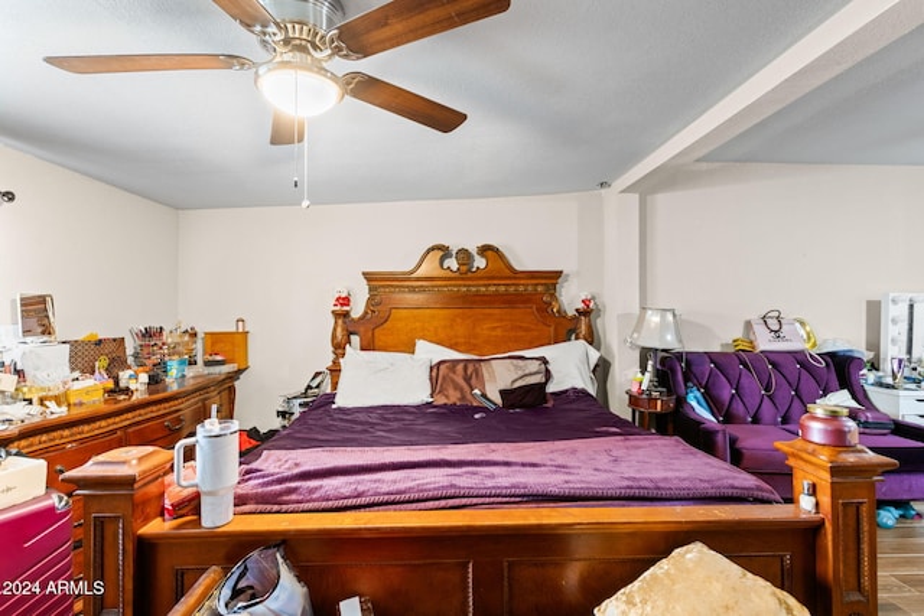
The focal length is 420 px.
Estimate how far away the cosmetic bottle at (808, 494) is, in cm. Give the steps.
Endpoints: (806, 479), (808, 513)
Real span: about 9.5 cm
Apparent span = sqrt((808 - 806)^2 + (513 - 479)^2) = 34 px
Distance from the camera = focal length * real span / apparent span = 420 * 9.5 / 34 = 117.4 cm
